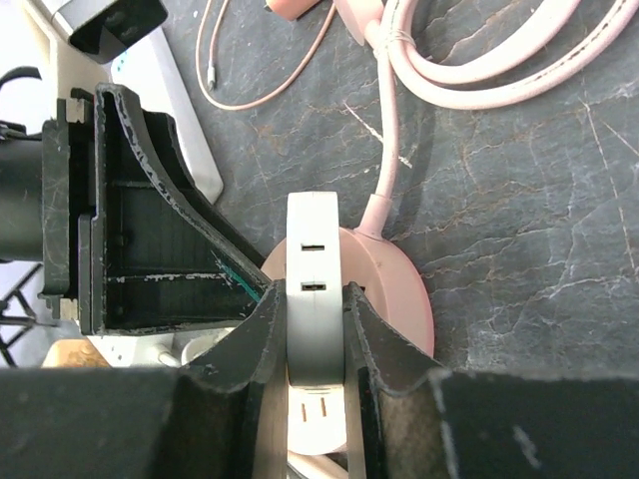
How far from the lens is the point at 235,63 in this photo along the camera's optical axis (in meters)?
0.35

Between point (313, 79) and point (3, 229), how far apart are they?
186 mm

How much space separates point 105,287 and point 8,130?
0.302 feet

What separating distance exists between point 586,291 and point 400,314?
0.207 feet

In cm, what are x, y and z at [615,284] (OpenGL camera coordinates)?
(9.5, -1.5, -13.7)

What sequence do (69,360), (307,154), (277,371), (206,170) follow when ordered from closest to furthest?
(277,371)
(307,154)
(206,170)
(69,360)

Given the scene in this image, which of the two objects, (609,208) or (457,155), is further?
(457,155)

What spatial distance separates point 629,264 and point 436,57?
12.6 centimetres

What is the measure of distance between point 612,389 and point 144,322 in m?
0.18

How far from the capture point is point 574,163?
153mm

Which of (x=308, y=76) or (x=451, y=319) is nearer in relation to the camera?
(x=451, y=319)

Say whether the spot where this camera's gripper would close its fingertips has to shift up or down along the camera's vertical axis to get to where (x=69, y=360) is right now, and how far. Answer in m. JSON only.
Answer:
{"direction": "down", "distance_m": 0.089}

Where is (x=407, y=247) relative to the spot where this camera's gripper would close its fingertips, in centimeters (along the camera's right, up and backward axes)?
(4.1, 1.3, -4.8)

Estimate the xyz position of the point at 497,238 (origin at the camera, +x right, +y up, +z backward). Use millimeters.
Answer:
(70, 1, -168)

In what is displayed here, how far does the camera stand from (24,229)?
0.18m

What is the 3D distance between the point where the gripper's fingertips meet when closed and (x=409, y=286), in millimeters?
46

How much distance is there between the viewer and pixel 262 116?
30.8 cm

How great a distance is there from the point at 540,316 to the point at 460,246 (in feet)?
0.14

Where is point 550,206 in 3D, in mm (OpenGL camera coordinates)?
(84, 12, -156)

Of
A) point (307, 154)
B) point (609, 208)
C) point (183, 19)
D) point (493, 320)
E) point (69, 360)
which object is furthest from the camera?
point (183, 19)

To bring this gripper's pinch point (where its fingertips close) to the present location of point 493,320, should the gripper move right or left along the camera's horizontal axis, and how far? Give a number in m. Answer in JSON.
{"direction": "right", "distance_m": 0.067}

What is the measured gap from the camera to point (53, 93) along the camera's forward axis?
16.9cm

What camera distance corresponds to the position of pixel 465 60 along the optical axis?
0.635 ft

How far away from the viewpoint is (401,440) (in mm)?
53

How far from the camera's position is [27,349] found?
25.37 inches

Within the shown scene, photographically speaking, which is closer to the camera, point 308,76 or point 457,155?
point 457,155

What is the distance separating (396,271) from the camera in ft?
0.57
